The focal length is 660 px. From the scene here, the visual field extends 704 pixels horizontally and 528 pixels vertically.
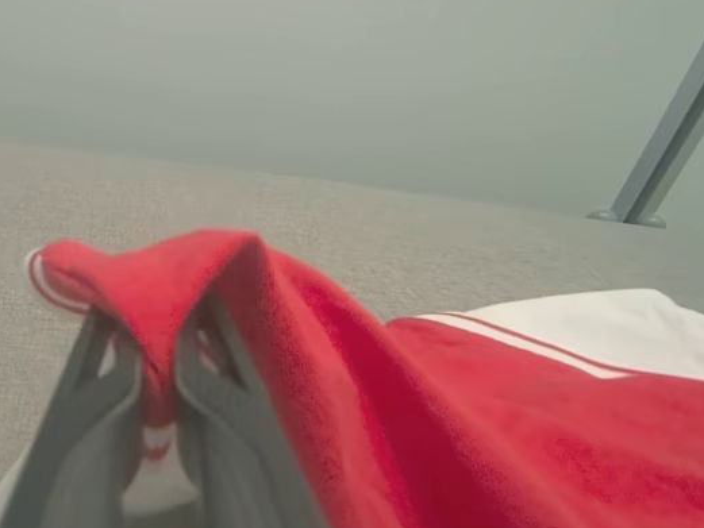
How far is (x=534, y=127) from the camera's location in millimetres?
835

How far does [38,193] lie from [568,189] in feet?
2.285

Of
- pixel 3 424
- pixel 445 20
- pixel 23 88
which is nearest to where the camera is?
pixel 3 424

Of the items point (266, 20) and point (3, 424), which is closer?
point (3, 424)

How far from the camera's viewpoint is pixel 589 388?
0.945ft

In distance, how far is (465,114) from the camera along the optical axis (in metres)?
0.805

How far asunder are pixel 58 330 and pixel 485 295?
22.5cm

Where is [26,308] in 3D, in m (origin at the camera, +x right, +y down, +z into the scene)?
(-0.137, 0.020, 0.262)

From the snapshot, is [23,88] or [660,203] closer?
[23,88]

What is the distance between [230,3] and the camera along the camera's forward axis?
669 mm

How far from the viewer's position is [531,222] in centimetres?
50.3

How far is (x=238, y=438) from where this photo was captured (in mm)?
74

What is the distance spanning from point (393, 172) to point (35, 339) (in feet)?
2.026

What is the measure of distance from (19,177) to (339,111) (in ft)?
1.506

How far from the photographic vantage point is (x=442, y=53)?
756 mm

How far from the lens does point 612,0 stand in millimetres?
769

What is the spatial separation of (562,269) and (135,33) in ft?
1.558

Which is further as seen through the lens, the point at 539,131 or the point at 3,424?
the point at 539,131

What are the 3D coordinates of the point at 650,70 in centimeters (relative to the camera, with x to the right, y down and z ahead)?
(31.9, -21.4, 82.7)

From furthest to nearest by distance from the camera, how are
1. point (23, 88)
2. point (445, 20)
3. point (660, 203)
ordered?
1. point (660, 203)
2. point (445, 20)
3. point (23, 88)

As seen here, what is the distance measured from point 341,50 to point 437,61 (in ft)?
0.349

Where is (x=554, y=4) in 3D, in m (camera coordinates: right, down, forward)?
(0.204, -0.271, 0.756)

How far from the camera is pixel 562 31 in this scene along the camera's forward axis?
0.774 m
